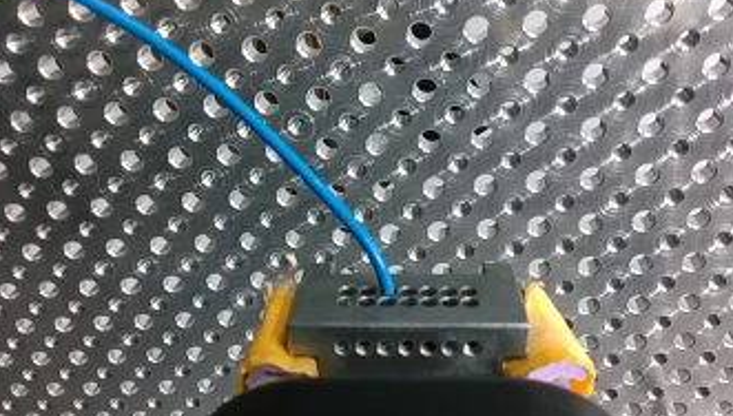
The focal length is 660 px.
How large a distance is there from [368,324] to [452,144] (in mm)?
149

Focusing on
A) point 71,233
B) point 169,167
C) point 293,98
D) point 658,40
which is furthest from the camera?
point 71,233

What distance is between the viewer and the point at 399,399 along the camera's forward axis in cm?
8.1

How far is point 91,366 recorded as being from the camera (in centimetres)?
33.3

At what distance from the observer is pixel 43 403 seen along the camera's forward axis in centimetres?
35.3

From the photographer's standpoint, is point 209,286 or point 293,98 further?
point 209,286

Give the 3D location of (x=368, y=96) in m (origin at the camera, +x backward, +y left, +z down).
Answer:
(-0.248, -0.001, -0.041)

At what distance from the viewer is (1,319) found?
32.5 centimetres

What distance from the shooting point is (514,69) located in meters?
0.235

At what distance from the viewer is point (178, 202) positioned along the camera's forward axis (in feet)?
0.920

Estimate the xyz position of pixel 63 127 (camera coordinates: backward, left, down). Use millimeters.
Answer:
(-271, 119, -32)

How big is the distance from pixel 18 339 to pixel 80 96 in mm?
142

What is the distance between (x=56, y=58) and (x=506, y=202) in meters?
0.179

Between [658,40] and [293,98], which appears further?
[293,98]

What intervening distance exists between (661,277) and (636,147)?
0.060m

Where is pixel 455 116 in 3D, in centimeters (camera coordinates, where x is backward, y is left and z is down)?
(-24.7, -3.3, -3.4)

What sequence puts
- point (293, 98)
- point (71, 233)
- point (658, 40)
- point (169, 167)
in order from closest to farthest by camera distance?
point (658, 40) < point (293, 98) < point (169, 167) < point (71, 233)

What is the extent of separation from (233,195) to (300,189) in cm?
2.9

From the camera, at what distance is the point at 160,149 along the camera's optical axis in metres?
0.270

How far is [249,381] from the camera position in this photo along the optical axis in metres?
0.117

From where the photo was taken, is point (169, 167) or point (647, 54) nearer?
point (647, 54)

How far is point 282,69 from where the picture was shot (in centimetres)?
24.8

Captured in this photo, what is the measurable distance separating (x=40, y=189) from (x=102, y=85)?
0.059 metres
